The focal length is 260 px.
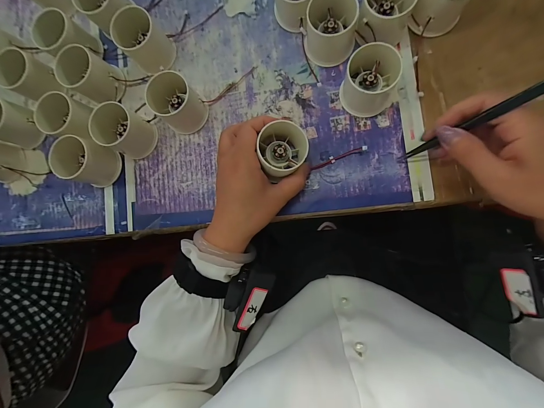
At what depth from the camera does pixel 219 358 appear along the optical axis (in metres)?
0.278

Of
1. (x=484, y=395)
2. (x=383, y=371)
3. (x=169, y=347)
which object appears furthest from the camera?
(x=169, y=347)

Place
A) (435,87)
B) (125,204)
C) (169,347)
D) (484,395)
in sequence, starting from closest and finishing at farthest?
(484,395), (169,347), (435,87), (125,204)

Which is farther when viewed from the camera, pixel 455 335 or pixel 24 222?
pixel 24 222

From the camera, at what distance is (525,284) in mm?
220

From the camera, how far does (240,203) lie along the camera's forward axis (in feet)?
0.832

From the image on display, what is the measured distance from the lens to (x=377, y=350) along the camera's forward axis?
21.6 centimetres

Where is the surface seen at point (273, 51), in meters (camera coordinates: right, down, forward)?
(0.002, -0.186, 0.314)

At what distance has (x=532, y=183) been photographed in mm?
187

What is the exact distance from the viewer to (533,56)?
10.65 inches

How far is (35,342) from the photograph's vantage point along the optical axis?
1.543 feet

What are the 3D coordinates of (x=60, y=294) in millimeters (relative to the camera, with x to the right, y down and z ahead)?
(-427, 183, 520)

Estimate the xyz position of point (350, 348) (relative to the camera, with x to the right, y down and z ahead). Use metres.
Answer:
(0.068, 0.126, 0.225)

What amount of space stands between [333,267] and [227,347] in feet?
0.527

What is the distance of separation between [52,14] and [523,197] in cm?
53.9

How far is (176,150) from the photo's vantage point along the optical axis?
325 mm

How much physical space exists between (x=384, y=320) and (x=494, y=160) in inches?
6.54

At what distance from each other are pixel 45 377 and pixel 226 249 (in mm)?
551

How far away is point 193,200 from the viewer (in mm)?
318

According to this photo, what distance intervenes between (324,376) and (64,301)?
561 millimetres

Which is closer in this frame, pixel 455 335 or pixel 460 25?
pixel 455 335

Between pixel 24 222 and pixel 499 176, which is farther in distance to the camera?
pixel 24 222

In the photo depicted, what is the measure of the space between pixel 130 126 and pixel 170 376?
0.268 metres
